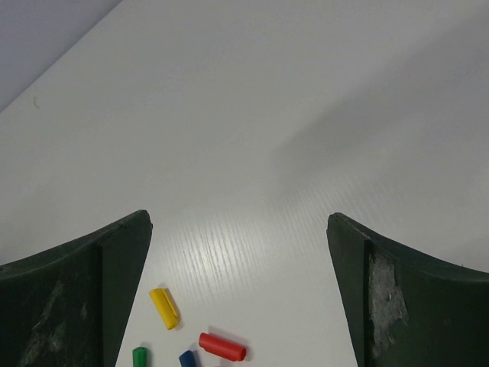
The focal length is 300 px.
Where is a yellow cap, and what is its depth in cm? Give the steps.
Pixel: (160, 296)
Edges: (156, 288), (175, 326)
Span in pixels = √((175 − 156)² + (326 − 288)²) = 42 px
Physical span ≈ 4.0 cm
Distance from the camera = focal length × physical span ÷ span in pixels = 300 × 4.0 ÷ 42 = 28.6 cm
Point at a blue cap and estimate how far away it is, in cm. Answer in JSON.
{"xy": [187, 355], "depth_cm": 26.1}
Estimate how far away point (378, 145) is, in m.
0.24
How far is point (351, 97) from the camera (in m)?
0.26
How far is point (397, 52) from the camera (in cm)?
25.2
